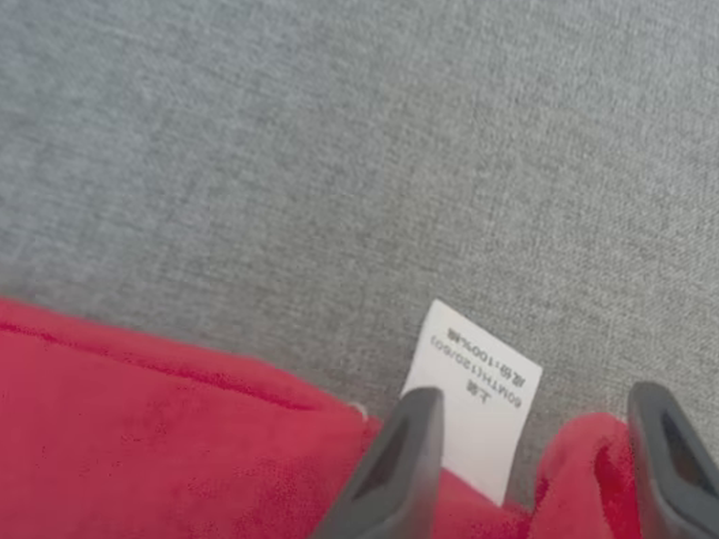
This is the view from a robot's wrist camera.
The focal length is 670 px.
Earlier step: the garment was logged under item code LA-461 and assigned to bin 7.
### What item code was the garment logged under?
The garment was logged under item code LA-461.

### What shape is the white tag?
The white tag is rectangular.

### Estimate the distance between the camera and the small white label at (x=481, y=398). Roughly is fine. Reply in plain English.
About 13 cm from the camera.

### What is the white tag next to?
The white tag is next to the red fabric, sticking out from its edge.

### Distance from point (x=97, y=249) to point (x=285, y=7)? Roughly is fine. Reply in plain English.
Roughly 6 cm in a straight line.

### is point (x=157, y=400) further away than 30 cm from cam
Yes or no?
No.

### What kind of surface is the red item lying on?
A grey woven fabric surface

